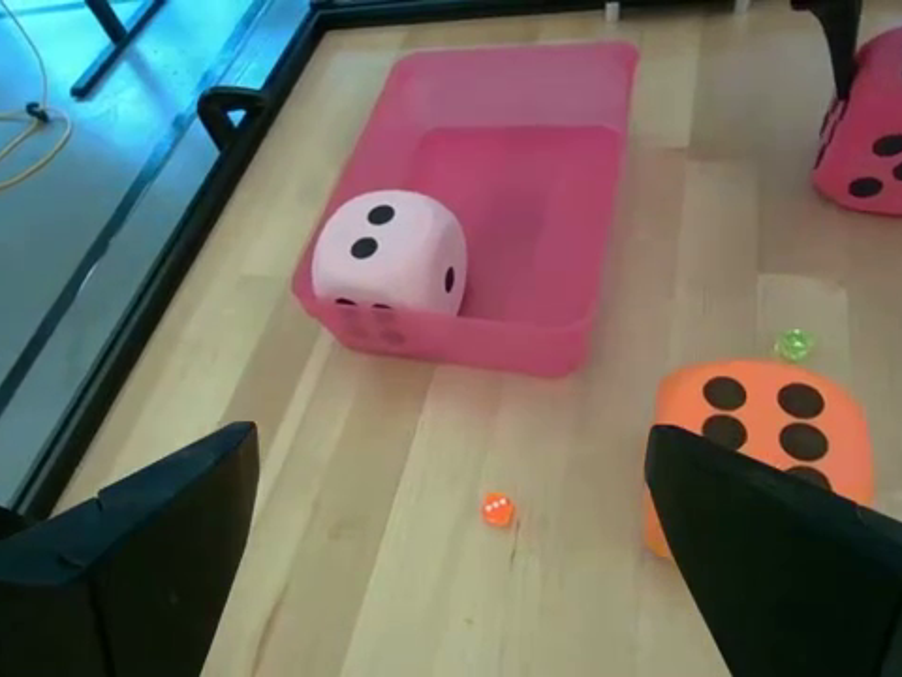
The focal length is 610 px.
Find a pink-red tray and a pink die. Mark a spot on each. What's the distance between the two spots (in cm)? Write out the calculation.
Pink-red tray: pixel (495, 130), depth ≈ 50.4 cm
Pink die: pixel (388, 262), depth ≈ 34.9 cm
Gap across the image ≈ 15.7 cm
Depth gap = 50.4 - 34.9 = 15.5 cm
Total distance = sqrt(gap across the image^2 + depth gap^2) = sqrt(15.7^2 + 15.5^2) = 22.1 cm
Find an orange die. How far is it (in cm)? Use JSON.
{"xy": [495, 506], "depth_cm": 33.7}
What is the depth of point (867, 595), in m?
0.063
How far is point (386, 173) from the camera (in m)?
0.489
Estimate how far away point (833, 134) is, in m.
0.353
